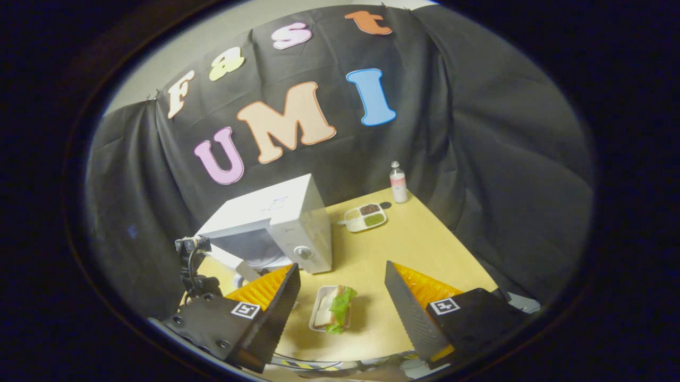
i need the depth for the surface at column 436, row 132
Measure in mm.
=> Depth: 672 mm.
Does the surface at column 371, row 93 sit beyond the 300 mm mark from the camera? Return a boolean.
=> True
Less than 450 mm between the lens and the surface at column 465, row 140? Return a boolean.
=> False
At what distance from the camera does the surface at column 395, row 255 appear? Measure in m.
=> 0.454 m from the camera.
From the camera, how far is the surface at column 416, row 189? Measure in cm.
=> 81.5 cm from the camera.
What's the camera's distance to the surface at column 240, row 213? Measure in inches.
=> Around 18.5 in.
